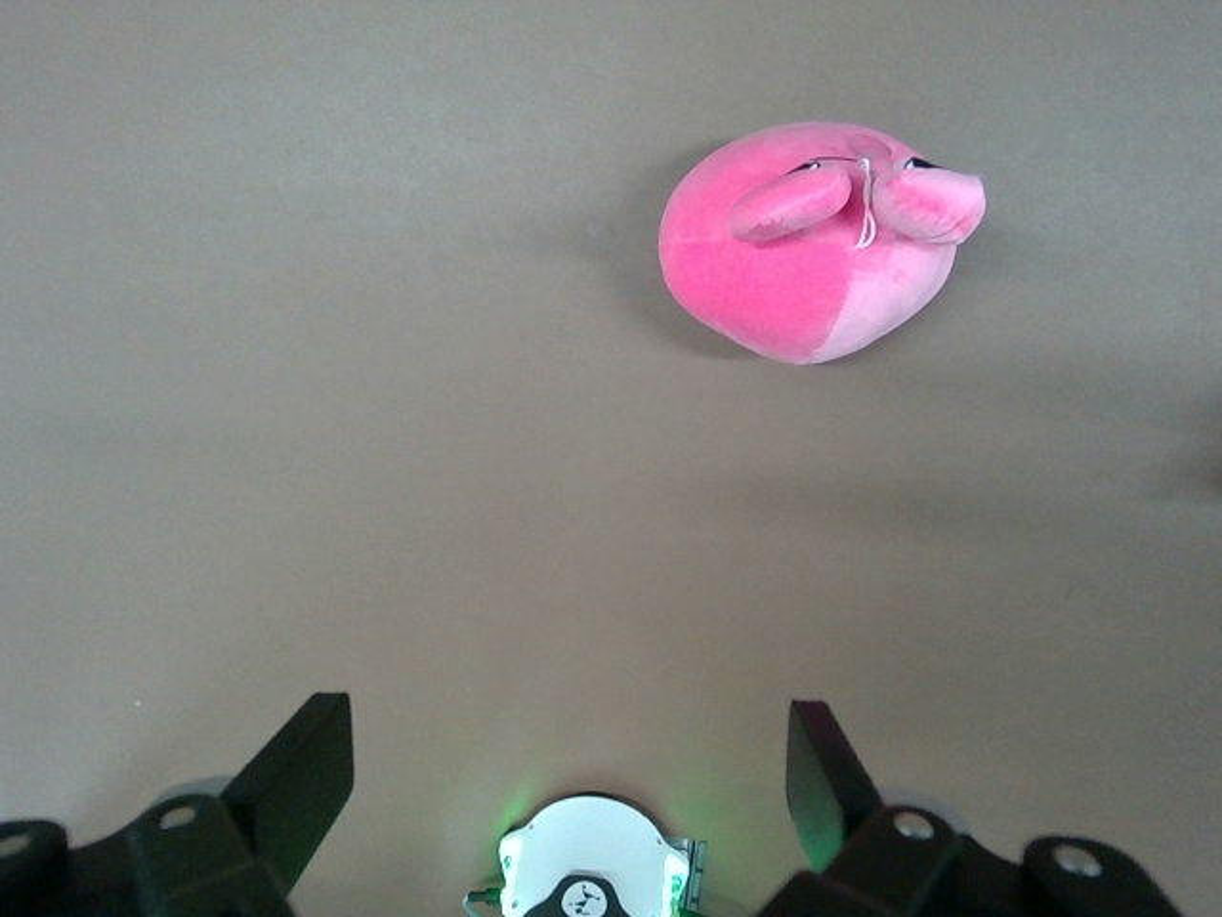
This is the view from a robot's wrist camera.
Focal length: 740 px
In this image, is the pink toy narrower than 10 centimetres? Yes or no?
No.
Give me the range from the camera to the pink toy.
The camera is 40 centimetres from the pink toy.
